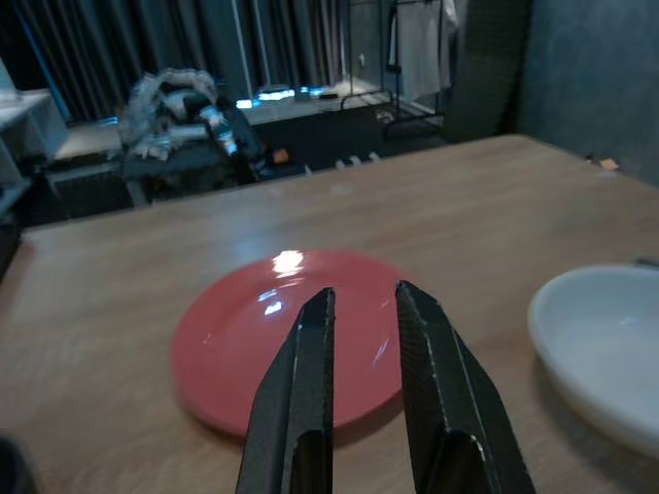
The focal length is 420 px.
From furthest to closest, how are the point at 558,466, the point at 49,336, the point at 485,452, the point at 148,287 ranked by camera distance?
the point at 148,287, the point at 49,336, the point at 558,466, the point at 485,452

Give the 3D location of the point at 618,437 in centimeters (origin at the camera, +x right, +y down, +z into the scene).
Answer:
(17.1, 11.8, 26.1)

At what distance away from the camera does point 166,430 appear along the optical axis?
1.000 feet

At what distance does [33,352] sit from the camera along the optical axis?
15.35 inches

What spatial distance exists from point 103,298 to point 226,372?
0.202 meters

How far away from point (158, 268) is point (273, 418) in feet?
1.557

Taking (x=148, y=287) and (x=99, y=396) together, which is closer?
(x=99, y=396)

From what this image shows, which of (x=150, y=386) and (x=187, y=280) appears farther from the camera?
(x=187, y=280)

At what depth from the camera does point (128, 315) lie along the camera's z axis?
0.425 m

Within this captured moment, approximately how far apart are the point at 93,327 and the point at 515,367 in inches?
15.10

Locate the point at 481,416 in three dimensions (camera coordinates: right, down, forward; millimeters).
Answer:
(23, 27, 68)

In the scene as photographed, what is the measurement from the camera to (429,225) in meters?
0.525

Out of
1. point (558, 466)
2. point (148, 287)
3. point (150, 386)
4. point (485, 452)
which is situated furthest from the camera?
point (148, 287)

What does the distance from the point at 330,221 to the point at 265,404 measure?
1.608 ft

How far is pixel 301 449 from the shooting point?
0.064 metres

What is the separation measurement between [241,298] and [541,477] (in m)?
0.280

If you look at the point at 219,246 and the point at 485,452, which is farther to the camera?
the point at 219,246

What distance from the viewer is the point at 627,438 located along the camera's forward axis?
252mm

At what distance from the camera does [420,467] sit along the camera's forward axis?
7.7 centimetres

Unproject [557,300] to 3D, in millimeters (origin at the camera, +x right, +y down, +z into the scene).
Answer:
(164, 42, 318)

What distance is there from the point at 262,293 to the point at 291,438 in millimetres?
365

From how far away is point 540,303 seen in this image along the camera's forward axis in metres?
0.309

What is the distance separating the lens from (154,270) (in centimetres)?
49.5
